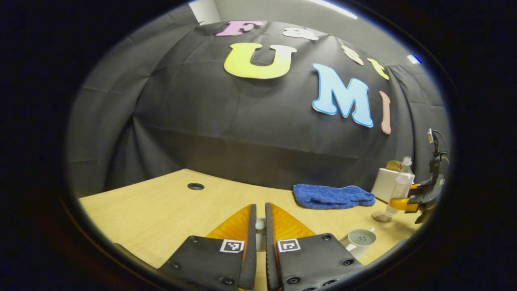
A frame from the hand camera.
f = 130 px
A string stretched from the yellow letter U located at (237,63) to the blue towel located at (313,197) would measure 68cm.
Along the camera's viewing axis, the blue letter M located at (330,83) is 47cm out.
